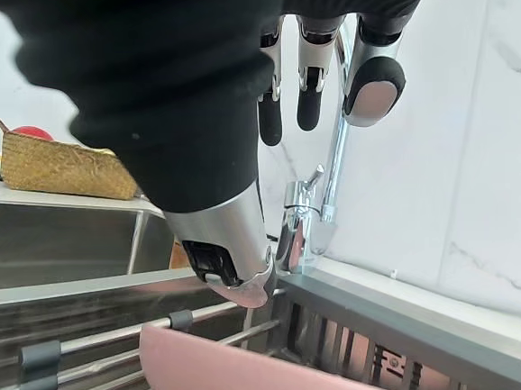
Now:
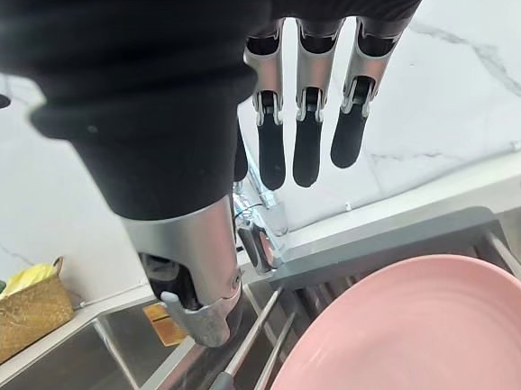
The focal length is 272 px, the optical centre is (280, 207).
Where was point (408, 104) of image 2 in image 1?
[389, 159]
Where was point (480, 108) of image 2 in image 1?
[455, 163]
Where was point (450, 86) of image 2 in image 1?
[426, 143]
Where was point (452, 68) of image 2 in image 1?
[426, 127]
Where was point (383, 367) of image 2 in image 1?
out of view
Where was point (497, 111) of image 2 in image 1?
[470, 166]
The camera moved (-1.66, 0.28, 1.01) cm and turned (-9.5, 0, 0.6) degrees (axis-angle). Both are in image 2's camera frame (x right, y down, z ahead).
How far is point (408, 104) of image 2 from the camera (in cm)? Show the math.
Same point in image 1: (389, 159)
Lens distortion: small
Corrected for the turn = (389, 159) rotated by (9.5, 0, -0.6) degrees = (393, 109)
Shift in x = 393 - 408 = -15 px
Pixels from centre = 393 - 280 = 113 px
Depth = (focal length * move right - pixels from centre * move ahead) / shift = (272 * (-1.66) - 113 * 1.01) / (-15) = (-451.52 - 114.13) / (-15) = -565.65 / (-15) = 37.7 cm
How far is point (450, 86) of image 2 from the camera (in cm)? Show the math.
Same point in image 1: (426, 143)
Lens distortion: small
Corrected for the turn = (426, 143) rotated by (9.5, 0, -0.6) degrees = (433, 91)
Shift in x = 433 - 450 = -17 px
Pixels from centre = 433 - 280 = 153 px
Depth = (focal length * move right - pixels from centre * move ahead) / shift = (272 * (-1.66) - 153 * 1.01) / (-17) = (-451.52 - 154.53) / (-17) = -606.05 / (-17) = 35.6 cm
